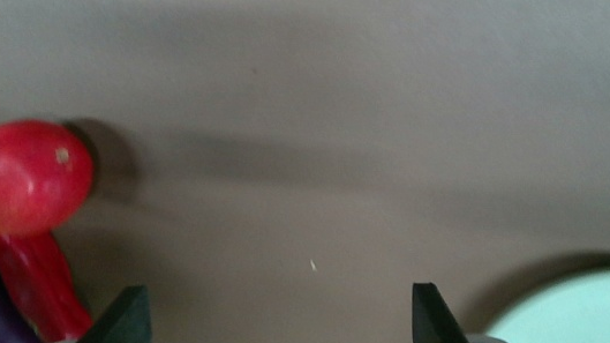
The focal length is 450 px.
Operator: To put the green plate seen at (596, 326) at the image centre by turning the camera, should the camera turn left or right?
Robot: right
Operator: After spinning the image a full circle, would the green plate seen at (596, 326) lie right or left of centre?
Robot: right
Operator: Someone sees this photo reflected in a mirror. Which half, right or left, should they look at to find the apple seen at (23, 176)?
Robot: right
